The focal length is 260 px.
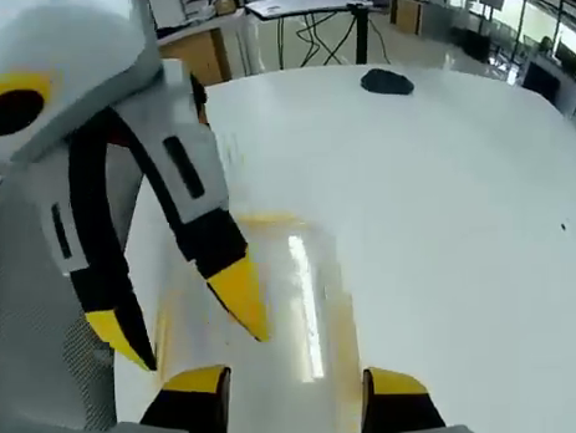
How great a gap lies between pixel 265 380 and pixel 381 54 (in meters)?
3.401

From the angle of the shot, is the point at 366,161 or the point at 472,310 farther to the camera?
the point at 366,161

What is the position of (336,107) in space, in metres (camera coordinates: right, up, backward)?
(0.078, 0.180, -0.399)

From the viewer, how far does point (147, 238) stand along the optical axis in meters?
0.273

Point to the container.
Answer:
(265, 347)

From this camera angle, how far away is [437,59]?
2748 mm

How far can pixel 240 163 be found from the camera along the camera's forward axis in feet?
1.087

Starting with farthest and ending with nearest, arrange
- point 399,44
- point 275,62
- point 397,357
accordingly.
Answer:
point 399,44, point 275,62, point 397,357

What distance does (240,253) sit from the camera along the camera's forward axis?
10.6cm

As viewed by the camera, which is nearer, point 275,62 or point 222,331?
point 222,331

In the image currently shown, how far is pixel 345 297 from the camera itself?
21.1 centimetres

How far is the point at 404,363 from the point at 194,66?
1907 mm

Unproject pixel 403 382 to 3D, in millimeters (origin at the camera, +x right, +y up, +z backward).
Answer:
(44, -61, -77)

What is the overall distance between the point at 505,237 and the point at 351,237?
193 millimetres

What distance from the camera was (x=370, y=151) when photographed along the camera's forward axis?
1.063ft

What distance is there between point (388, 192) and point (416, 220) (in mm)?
46

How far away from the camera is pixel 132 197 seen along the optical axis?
336 millimetres

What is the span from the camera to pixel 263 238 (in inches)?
10.11
